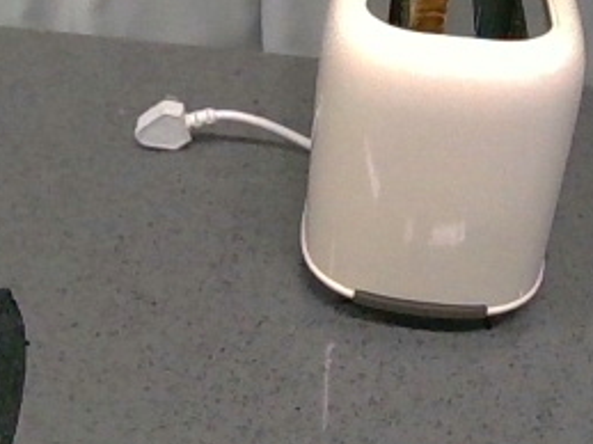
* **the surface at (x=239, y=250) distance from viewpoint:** 55 centimeters
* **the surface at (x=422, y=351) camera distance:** 49 centimeters
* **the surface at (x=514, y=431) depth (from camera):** 45 centimeters
